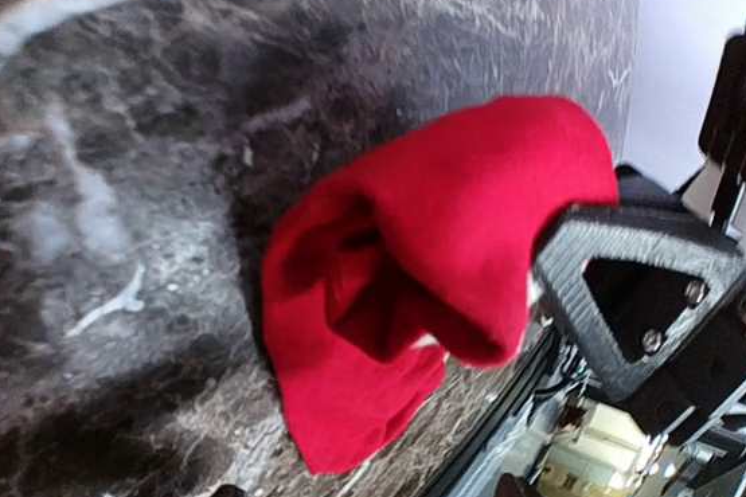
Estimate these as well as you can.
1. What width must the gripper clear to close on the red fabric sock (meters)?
About 0.047 m across.
